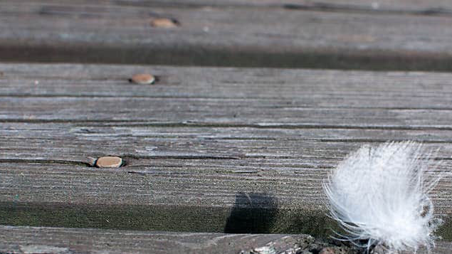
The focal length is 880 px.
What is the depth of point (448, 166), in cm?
27.0
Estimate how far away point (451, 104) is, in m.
0.309
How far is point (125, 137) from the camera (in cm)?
28.3
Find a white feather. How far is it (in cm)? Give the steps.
Location: (384, 197)
Opposite edges: (347, 156), (430, 247)
Size in pixels = sqrt((430 - 347)^2 + (247 - 156)^2) = 123 px
Physical size ≈ 3.4 cm
Distance = focal length * physical size / size in pixels = 880 * 3.4 / 123 = 24.3 cm
